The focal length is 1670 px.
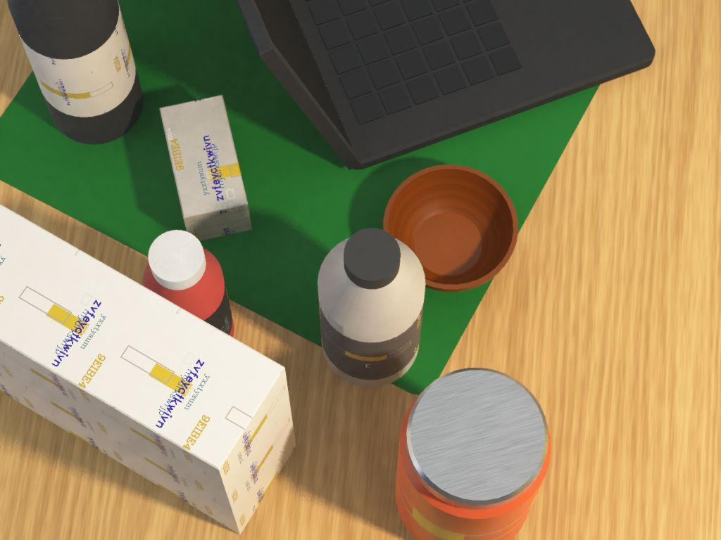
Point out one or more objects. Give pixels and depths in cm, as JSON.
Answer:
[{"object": "bowl", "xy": [454, 225], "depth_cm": 103.4}, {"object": "box", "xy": [205, 168], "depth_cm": 100.5}]

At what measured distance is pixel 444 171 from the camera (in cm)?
101.7

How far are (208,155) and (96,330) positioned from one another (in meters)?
0.194

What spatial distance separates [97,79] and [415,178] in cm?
19.9

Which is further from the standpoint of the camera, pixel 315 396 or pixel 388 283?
pixel 315 396

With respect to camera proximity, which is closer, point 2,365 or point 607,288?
point 2,365

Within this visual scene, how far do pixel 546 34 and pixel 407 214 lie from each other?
15.5 cm

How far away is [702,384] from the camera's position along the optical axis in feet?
3.288

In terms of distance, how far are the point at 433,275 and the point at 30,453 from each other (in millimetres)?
264

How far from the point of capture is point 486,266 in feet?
3.337

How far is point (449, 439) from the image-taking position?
851mm

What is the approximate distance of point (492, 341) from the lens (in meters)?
1.012

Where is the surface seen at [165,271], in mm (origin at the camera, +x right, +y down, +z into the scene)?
(-105, 1, 894)

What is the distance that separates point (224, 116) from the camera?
1.018 meters

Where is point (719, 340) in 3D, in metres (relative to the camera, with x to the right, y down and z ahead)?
(0.218, 0.043, 1.012)

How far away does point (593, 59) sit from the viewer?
3.496 ft

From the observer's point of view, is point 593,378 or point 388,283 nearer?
point 388,283

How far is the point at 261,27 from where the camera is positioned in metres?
0.865
